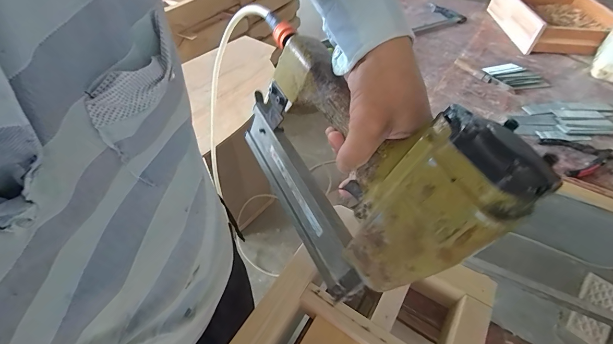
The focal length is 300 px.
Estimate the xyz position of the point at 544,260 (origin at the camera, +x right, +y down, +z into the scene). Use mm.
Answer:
(1048, 392, 1318)

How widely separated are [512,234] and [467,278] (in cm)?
125.4

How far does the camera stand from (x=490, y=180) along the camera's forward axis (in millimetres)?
164

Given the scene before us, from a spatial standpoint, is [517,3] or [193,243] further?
[517,3]

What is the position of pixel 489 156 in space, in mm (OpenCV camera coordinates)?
(101, -9, 165)

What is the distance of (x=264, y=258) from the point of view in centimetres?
132.3

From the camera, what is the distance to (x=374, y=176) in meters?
0.252

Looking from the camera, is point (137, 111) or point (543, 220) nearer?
point (137, 111)

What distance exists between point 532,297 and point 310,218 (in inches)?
53.51

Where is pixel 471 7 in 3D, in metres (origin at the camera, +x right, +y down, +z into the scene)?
(0.678, -0.679, 1.229)

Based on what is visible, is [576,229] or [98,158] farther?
[576,229]

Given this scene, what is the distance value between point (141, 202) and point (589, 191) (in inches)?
32.77

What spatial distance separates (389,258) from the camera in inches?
8.88

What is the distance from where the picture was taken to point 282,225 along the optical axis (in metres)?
1.390

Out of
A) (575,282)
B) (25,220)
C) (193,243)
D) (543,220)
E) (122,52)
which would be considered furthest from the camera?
(543,220)

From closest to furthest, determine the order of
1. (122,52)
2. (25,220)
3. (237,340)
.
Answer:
1. (25,220)
2. (122,52)
3. (237,340)

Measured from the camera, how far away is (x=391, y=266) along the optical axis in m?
0.227

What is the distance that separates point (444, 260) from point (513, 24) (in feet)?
4.004

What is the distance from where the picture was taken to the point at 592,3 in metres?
1.080

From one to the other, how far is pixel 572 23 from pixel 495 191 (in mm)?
1398

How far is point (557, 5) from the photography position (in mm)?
1150

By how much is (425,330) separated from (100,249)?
38.8cm

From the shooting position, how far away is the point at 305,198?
0.350 metres
